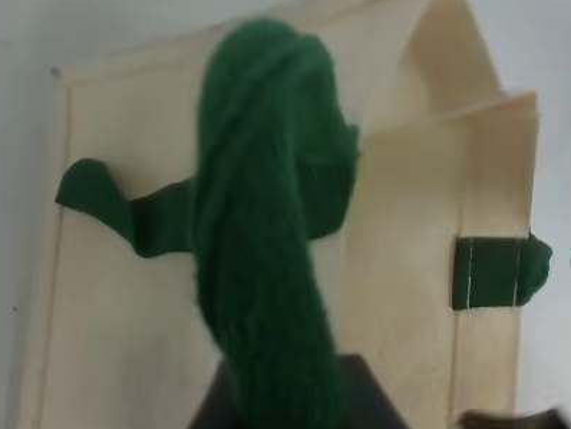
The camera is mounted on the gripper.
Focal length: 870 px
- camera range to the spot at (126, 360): 47.6 centimeters
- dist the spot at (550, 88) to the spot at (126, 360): 30.4 centimeters
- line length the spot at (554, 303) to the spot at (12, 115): 33.5 centimeters
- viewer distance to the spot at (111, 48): 51.9 centimeters
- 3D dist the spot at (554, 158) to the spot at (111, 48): 27.6 centimeters
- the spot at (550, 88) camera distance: 54.6 centimeters
